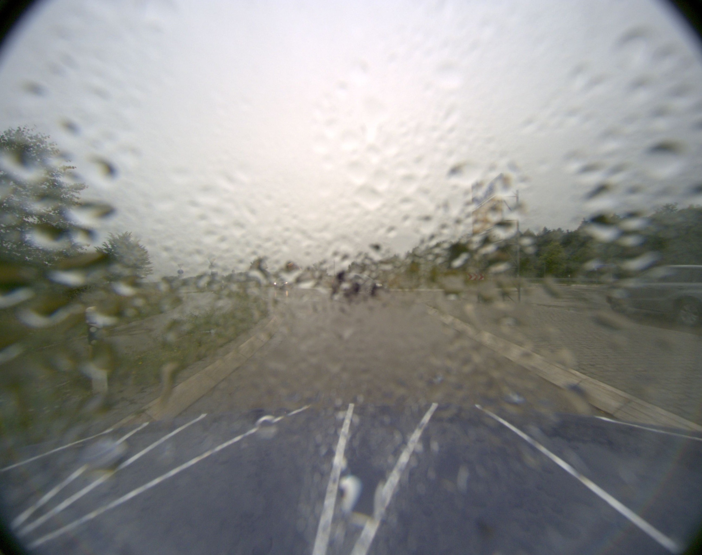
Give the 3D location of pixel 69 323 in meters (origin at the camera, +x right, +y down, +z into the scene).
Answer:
(-7.79, 1.19, 6.78)

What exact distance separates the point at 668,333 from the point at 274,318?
1071 cm

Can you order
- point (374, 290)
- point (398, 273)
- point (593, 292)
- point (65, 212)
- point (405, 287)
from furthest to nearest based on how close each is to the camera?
point (593, 292)
point (398, 273)
point (405, 287)
point (374, 290)
point (65, 212)

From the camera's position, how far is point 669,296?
6841 mm

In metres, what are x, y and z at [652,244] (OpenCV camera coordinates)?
(46.84, -5.53, 38.51)

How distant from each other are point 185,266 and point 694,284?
37.2 m

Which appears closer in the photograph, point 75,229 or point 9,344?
point 9,344

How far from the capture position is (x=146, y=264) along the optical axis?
83.4 feet

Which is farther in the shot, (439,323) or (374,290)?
(374,290)

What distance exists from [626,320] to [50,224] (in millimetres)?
18691

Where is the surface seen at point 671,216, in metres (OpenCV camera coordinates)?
(49.39, -9.90, 38.19)

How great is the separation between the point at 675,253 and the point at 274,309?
59083 mm

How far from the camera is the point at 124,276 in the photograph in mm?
23588

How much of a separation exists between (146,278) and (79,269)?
1972 cm

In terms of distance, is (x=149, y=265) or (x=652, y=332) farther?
(x=149, y=265)

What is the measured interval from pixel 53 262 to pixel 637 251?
64.0 m

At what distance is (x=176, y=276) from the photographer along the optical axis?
2919cm

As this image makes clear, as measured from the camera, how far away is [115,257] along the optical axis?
23.0 meters

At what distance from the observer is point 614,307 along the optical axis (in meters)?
8.79

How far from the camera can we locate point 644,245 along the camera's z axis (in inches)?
1538

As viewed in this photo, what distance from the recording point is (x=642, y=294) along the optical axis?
303 inches

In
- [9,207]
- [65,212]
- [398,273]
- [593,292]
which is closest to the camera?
[9,207]

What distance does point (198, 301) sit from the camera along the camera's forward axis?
45.6ft
